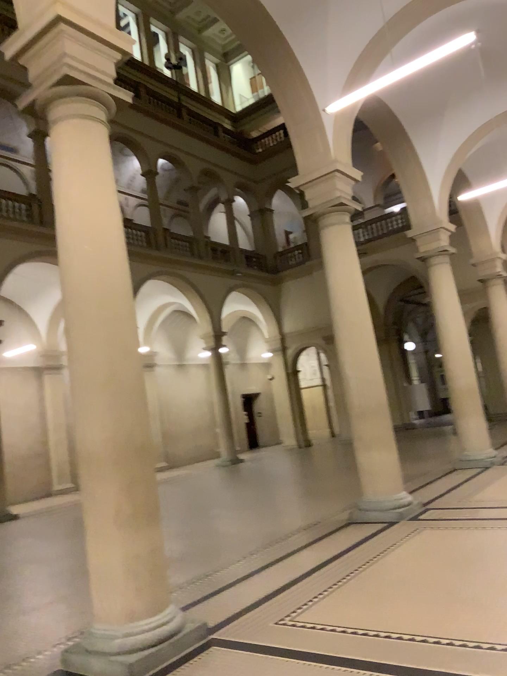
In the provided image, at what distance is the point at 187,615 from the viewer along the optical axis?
427 cm

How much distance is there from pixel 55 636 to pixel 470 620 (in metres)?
3.00

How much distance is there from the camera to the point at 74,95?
4363 mm

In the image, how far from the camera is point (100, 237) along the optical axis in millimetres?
4160

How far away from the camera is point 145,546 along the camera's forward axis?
151 inches

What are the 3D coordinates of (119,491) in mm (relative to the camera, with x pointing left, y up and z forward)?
(913, -1098, 3850)

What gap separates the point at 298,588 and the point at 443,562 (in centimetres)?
126

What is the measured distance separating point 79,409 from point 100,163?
1.85m

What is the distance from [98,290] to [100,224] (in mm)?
513

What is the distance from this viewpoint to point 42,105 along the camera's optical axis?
4.40 metres

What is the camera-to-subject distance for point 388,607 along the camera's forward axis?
3.96 meters

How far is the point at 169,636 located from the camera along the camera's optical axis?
3.80 meters

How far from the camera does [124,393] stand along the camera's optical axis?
4012 millimetres

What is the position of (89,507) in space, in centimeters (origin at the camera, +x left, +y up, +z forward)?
(112, -121, 387)

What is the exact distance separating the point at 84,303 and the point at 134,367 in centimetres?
58

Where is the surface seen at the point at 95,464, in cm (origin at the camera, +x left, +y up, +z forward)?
(109, -93, 389)

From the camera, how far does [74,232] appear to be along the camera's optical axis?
13.6 feet
